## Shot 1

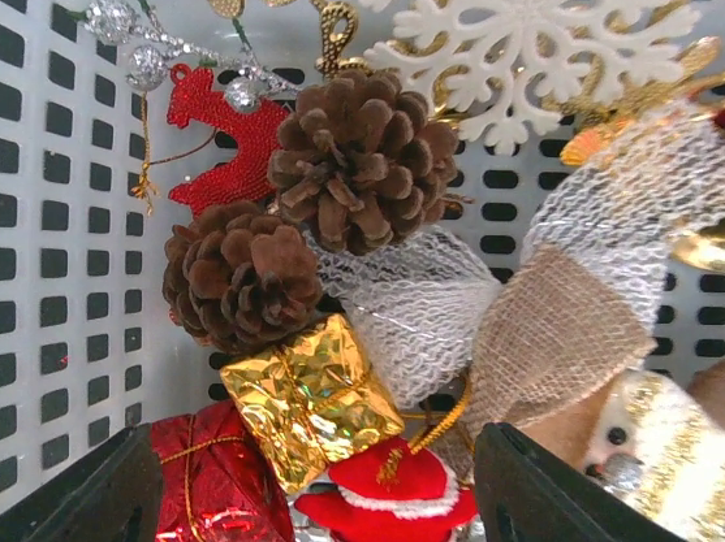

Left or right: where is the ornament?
right
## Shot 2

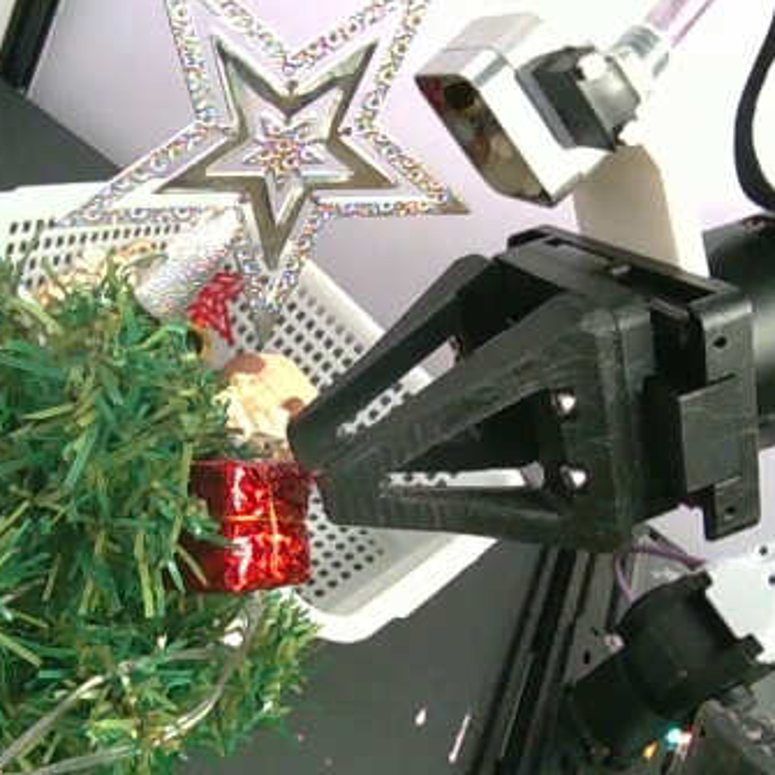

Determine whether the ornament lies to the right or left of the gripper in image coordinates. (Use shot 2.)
left
